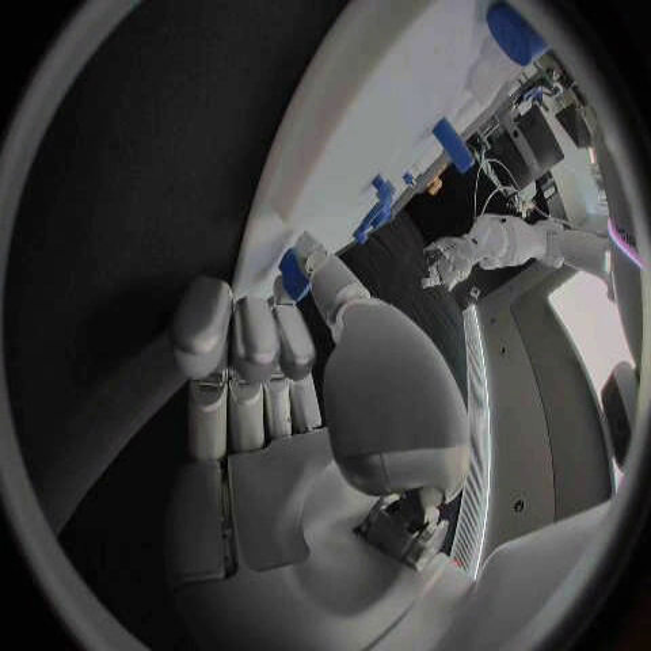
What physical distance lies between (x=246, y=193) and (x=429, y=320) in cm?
186.8

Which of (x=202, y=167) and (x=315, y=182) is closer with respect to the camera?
(x=202, y=167)

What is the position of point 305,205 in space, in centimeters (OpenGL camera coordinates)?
(-0.6, 4.3, -7.6)

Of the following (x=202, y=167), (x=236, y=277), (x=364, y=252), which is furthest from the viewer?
(x=364, y=252)

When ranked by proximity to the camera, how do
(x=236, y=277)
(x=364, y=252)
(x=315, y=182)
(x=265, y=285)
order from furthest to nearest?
(x=364, y=252)
(x=265, y=285)
(x=236, y=277)
(x=315, y=182)

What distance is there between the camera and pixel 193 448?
0.070 meters

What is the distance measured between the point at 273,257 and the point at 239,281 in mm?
32

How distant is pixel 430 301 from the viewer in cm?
172.3

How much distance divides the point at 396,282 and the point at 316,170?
1.513m

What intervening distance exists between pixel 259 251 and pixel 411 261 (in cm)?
194.6

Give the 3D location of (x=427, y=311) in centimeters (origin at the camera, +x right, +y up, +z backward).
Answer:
(106.7, 10.6, -162.6)

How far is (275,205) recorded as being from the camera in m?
0.070

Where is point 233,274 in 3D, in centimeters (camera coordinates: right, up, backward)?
(-5.8, 2.7, -11.5)

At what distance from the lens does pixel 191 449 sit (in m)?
0.070

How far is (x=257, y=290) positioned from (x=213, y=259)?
0.087 metres

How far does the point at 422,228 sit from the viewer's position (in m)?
2.317

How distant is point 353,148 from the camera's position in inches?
2.47

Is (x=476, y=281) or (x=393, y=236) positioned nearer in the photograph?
(x=393, y=236)

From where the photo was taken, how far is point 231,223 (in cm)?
7.7

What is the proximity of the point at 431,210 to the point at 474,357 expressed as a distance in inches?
69.70

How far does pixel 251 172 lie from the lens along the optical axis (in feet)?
0.205

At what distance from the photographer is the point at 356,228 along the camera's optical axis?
0.291 m

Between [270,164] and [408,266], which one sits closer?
[270,164]
